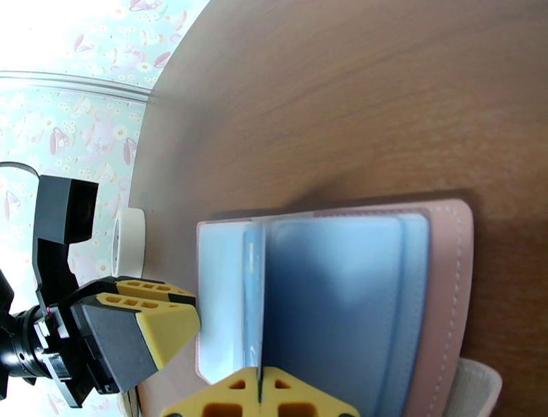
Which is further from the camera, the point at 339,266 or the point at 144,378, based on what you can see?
the point at 144,378

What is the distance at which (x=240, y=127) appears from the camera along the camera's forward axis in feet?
0.554

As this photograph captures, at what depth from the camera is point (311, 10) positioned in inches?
4.78

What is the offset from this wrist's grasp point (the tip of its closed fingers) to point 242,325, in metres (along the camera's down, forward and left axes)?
(-0.006, 0.033, 0.014)

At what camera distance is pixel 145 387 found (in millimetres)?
355

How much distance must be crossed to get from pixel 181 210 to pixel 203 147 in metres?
0.062

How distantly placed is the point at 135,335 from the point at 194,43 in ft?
1.129

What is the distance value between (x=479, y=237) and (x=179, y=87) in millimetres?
360

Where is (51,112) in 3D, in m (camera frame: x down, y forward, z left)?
(-0.271, 0.477, 0.512)

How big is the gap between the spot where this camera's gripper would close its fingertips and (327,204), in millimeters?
63

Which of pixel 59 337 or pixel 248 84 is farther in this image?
pixel 248 84

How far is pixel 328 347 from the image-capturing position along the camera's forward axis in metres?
0.087

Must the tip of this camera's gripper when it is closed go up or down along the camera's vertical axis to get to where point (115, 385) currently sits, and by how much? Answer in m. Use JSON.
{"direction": "down", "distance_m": 0.047}

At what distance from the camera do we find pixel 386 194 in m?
0.085

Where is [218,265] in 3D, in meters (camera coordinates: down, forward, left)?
(0.019, 0.144, 0.026)

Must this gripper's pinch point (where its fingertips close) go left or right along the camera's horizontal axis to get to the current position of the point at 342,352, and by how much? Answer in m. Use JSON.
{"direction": "right", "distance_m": 0.020}

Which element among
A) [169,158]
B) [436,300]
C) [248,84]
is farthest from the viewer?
[169,158]

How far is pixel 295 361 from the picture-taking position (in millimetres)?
97

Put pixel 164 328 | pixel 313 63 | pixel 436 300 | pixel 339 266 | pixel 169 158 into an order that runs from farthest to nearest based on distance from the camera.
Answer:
pixel 169 158 > pixel 164 328 > pixel 313 63 > pixel 339 266 > pixel 436 300

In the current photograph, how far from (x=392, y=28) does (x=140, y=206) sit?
427mm

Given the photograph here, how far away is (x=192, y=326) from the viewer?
152mm

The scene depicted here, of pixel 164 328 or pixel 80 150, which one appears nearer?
pixel 164 328

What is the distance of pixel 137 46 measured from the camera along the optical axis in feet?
1.418

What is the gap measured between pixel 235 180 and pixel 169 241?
13.1 centimetres

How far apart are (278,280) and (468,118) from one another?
8.7 centimetres

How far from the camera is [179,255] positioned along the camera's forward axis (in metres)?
0.239

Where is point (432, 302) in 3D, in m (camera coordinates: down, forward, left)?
(0.019, 0.063, -0.042)
